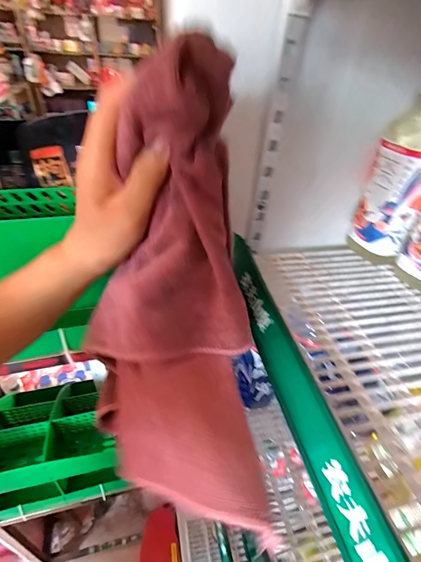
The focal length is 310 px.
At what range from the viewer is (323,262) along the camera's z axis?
35.6 cm

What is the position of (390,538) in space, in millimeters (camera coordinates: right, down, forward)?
(83, 119, 143)

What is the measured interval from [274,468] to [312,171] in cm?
49.3

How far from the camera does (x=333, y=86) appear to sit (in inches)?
11.29

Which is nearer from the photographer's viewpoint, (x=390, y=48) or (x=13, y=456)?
(x=390, y=48)

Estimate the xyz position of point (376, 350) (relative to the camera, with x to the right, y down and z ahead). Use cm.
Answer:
(13.8, 5.7, 25.9)

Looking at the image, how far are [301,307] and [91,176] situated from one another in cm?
21.0

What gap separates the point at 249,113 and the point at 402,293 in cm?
23.6

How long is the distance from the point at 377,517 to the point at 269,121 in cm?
29.6

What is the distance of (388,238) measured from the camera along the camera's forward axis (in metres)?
0.335

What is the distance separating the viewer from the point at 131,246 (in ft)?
0.765

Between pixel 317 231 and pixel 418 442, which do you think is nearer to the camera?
pixel 418 442

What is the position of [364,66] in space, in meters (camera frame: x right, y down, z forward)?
(0.140, -0.195, 0.284)

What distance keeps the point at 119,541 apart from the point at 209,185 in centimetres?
149.0

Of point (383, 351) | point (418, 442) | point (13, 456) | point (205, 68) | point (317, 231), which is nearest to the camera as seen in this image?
point (205, 68)

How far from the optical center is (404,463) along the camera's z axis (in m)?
0.187

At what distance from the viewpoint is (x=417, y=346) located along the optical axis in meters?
0.264

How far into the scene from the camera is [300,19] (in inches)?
9.56

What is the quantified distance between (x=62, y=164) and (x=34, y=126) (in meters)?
0.059

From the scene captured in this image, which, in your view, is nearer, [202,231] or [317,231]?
[202,231]

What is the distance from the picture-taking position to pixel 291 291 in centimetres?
31.2

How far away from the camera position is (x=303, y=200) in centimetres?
35.0

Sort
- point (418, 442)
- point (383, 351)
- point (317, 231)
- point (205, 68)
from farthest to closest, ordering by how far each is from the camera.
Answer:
point (317, 231) → point (383, 351) → point (418, 442) → point (205, 68)
